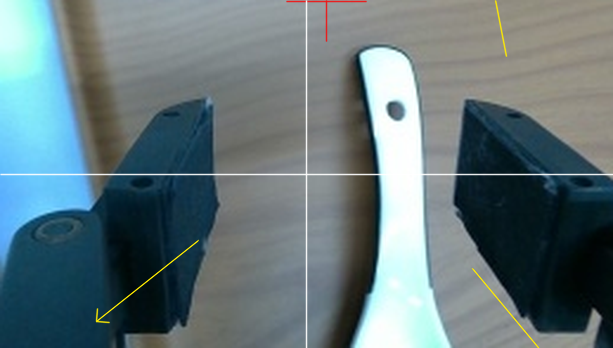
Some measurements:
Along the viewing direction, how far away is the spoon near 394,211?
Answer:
14.2 cm
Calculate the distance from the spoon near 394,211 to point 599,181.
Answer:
6.8 cm
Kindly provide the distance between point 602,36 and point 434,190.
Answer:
8.7 cm
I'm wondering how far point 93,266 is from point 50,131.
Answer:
7.1 cm
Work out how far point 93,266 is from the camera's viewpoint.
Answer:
6.5 cm
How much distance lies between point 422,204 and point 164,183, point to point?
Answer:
8.7 cm
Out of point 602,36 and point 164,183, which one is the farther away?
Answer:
point 602,36
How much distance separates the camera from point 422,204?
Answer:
14.4 cm
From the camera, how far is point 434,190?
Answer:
15.7 cm
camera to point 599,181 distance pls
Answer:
7.7 cm
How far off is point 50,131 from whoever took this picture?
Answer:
12.3 cm
